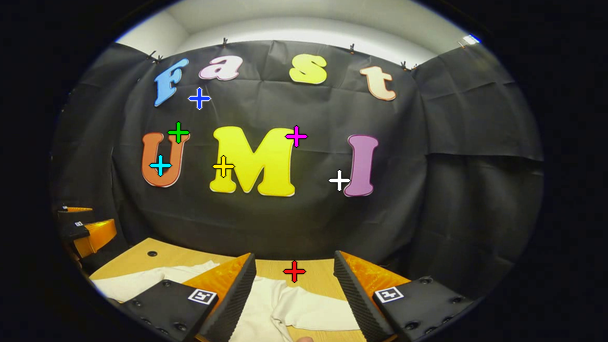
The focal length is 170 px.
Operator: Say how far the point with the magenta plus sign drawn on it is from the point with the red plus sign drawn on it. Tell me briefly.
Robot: Roughly 67 centimeters.
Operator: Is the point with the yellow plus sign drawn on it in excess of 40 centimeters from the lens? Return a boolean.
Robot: True
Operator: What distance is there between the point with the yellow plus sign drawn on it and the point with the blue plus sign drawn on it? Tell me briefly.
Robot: ~42 centimeters
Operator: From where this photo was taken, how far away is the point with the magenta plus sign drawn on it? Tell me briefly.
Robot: Close to 72 centimeters.
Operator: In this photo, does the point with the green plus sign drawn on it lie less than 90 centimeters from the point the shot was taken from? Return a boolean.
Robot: True
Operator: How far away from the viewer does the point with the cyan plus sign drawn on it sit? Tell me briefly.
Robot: Approximately 60 centimeters.
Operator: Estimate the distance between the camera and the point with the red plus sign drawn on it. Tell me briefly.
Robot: 58 centimeters from the camera.
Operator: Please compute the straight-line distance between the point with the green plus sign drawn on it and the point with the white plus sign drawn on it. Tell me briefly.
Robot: Around 82 centimeters, point to point.
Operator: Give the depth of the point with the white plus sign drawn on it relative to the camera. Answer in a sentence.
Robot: It's roughly 75 centimeters from the lens.
